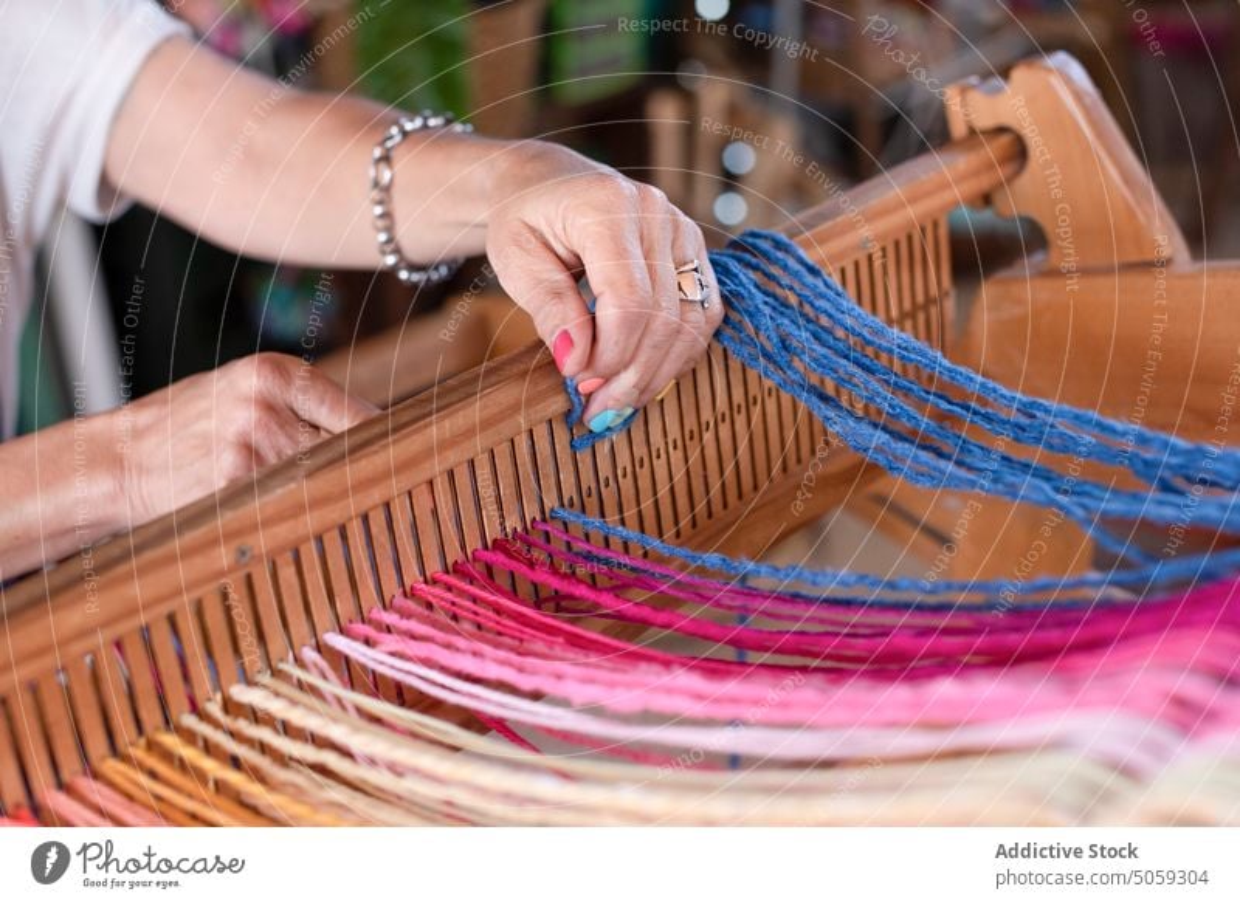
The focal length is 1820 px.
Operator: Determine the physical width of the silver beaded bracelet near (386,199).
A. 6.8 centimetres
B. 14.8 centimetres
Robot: A.
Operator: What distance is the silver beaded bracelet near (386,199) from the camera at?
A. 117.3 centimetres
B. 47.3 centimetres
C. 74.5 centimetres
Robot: C.
